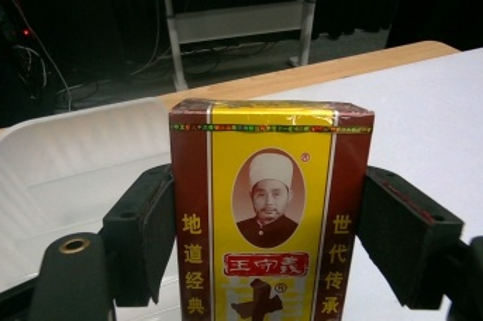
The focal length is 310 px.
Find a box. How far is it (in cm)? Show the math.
Pixel: (268, 156)
Opposite edges: (176, 217), (355, 222)
Size in pixels = sqrt((355 - 176)^2 + (222 - 217)^2) = 179 px
Real size: about 5.4 cm
Depth = focal length * real size / size in pixels = 310 * 5.4 / 179 = 9.4 cm
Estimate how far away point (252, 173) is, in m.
0.087
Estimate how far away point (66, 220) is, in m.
0.251
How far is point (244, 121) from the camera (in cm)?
8.3
